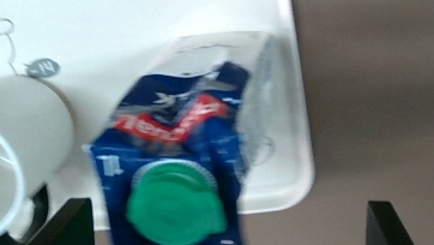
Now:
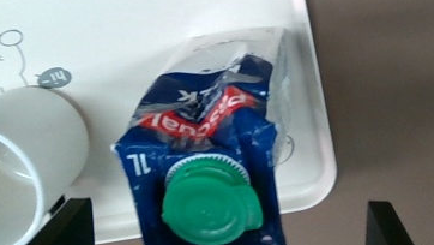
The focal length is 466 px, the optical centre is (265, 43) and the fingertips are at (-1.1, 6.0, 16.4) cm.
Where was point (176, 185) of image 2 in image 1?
[144, 188]
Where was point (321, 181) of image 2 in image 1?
[298, 184]
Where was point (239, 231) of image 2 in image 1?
[200, 234]
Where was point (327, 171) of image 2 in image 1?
[305, 173]
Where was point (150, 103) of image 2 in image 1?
[128, 105]
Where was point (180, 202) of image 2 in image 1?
[147, 204]
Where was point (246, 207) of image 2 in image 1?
[209, 212]
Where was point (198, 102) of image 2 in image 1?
[174, 106]
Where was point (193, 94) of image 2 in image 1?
[171, 97]
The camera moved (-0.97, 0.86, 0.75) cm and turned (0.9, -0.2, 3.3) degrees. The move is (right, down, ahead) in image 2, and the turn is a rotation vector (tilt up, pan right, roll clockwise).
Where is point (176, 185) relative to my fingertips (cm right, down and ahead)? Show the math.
Same point in image 1: (144, 188)
Lens distortion: small
Corrected for the turn = (144, 188) rotated by (-0.9, 0.2, -3.3) degrees = (154, 203)
Parallax in x = 154 - 176 = -22 px
Pixels from centre = 154 - 265 = -111 px
Depth = (focal length * move right - pixels from centre * move ahead) / parallax = (466 * (-0.97) - (-111) * 0.75) / (-22) = (-452.02 - (-83.25)) / (-22) = -368.77 / (-22) = 16.8 cm
Right of the camera = (x - centre x) * depth / focal length = (176 - 265) * 16.8 / 466 = -3.2 cm
Down from the camera = (y - centre y) * depth / focal length = (185 - 43) * 16.8 / 466 = 5.1 cm
From the fingertips = (right, down, depth) - fingertips = (-3.2, 5.1, 16.8) - (-1.1, 6.0, 16.4) = (-2.1, -0.9, 0.4) cm
Between the fingers? maybe
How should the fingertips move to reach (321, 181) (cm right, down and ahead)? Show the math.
Same point in image 1: (298, 184)
Lens distortion: small
Corrected for the turn = (298, 184) rotated by (-0.9, 0.2, -3.3) degrees = (308, 190)
Parallax in x = 308 - 321 = -13 px
Pixels from centre = 308 - 265 = 43 px
Depth = (focal length * move right - pixels from centre * move ahead) / parallax = (466 * (-0.97) - 43 * 0.75) / (-13) = (-452.02 - 32.25) / (-13) = -484.27 / (-13) = 37.3 cm
Right of the camera = (x - centre x) * depth / focal length = (321 - 265) * 37.3 / 466 = 4.5 cm
Down from the camera = (y - centre y) * depth / focal length = (181 - 43) * 37.3 / 466 = 11.0 cm
From the fingertips = (right, down, depth) - fingertips = (4.5, 11.0, 37.3) - (-1.1, 6.0, 16.4) = (5.6, 5.0, 20.9) cm
Between the fingers? no
